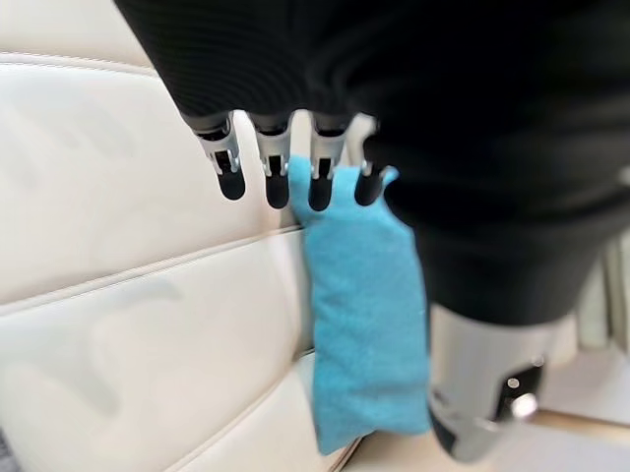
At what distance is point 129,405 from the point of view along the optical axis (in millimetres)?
269

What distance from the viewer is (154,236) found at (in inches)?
11.63

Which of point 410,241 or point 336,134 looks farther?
point 410,241

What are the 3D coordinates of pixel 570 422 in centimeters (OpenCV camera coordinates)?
(65.4, 44.5, 80.8)

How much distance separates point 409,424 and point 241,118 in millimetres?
432

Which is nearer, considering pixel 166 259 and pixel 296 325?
pixel 166 259

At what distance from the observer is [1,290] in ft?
0.73

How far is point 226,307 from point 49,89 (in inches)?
9.42

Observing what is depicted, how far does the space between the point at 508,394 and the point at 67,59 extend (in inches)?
13.98

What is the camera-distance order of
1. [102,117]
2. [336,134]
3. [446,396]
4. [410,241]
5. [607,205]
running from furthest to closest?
[410,241] → [102,117] → [336,134] → [446,396] → [607,205]

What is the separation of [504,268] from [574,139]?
22 millimetres

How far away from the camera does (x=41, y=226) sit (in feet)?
0.78

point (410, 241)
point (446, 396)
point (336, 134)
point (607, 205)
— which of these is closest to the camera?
point (607, 205)

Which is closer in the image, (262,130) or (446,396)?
(446,396)

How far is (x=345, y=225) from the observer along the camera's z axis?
384 millimetres

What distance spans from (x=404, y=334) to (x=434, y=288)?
333 mm

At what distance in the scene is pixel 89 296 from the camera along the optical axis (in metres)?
0.26

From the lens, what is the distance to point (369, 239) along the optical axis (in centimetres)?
37.2

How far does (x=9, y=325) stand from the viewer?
0.737 feet

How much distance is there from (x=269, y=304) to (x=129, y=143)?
22.4 cm

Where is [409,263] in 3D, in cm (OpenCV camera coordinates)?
(10.6, 1.1, 37.2)

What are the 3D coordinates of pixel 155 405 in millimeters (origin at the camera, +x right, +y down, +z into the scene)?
(-153, 139, 283)

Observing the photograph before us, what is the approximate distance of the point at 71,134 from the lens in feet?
0.82
